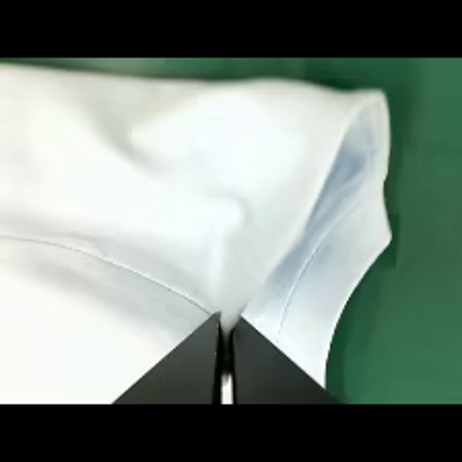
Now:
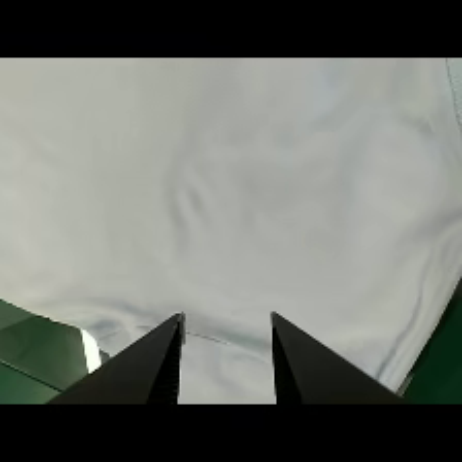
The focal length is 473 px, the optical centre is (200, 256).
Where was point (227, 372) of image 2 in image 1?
out of view
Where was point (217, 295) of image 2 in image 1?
out of view
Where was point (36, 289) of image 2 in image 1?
out of view
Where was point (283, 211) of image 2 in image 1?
out of view
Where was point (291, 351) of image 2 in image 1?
on the gripper
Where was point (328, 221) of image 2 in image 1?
out of view
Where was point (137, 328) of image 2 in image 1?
out of view
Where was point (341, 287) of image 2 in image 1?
out of view
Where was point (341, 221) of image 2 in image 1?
out of view
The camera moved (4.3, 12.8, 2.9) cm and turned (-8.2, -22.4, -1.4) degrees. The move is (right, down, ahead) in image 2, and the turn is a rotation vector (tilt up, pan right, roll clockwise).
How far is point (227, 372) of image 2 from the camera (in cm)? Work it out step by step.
Same point in image 1: out of view, so can't triangulate
Estimated depth ≈ 35.1 cm
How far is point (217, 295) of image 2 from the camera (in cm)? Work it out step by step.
Same point in image 1: out of view, so can't triangulate
Estimated depth ≈ 32.6 cm
